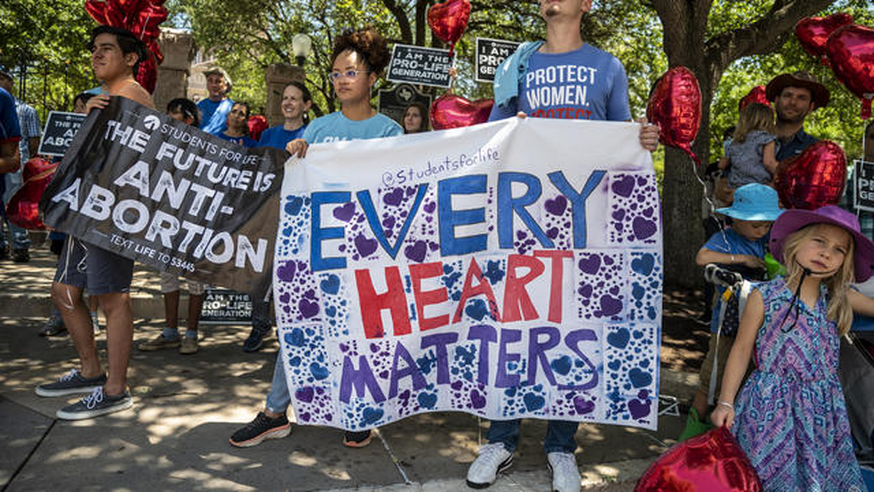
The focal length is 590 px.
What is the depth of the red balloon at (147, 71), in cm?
404.7
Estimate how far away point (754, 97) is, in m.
5.38
